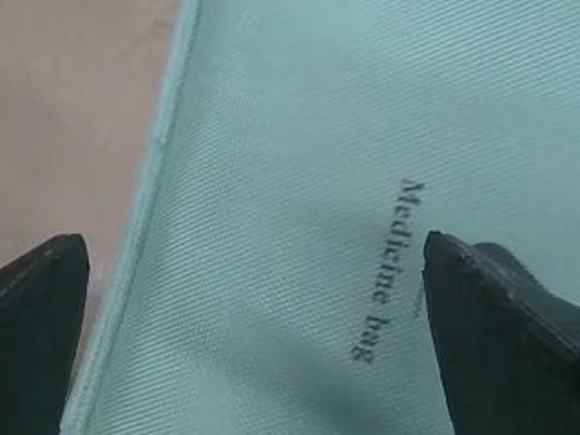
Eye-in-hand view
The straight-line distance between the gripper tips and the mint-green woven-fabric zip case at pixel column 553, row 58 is 102 mm.
